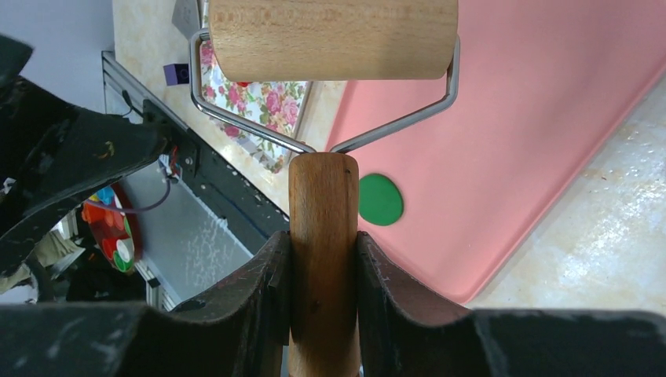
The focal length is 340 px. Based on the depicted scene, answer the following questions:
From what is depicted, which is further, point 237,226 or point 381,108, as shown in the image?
point 237,226

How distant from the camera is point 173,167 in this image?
67.1 cm

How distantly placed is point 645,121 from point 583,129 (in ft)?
0.109

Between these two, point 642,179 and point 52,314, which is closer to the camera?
point 52,314

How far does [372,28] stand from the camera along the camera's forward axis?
12.3 cm

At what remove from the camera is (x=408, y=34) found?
0.124 meters

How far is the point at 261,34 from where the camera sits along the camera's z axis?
12.5 centimetres

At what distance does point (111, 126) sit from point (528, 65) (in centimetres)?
28.5

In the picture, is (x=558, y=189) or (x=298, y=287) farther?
(x=558, y=189)

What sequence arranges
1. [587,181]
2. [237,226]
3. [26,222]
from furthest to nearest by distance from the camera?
1. [237,226]
2. [587,181]
3. [26,222]

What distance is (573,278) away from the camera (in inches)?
11.00

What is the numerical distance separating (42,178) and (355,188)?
0.166 metres

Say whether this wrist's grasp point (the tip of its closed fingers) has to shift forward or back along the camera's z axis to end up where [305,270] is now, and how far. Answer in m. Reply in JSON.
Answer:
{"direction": "back", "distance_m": 0.025}

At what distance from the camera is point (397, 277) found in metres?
0.092

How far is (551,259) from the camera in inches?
11.27

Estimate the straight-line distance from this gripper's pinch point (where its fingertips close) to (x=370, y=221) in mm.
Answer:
250

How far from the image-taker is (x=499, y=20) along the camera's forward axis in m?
0.263

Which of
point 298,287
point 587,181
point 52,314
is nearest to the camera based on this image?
point 52,314

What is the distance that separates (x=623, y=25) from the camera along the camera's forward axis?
0.219 metres

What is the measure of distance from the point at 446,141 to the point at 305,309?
241 mm

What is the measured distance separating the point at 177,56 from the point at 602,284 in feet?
2.108

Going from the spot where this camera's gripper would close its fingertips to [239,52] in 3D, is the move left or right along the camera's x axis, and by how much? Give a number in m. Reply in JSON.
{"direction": "left", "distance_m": 0.032}

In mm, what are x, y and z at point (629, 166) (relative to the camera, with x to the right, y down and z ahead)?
(210, -17, 238)

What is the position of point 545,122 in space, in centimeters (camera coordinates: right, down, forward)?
(16.4, -5.3, 26.1)

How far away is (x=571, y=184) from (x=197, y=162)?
55.7 centimetres

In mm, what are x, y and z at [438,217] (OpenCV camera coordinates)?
(106, 27, 341)

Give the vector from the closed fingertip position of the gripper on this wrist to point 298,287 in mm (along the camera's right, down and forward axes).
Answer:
(-9, 15, -24)
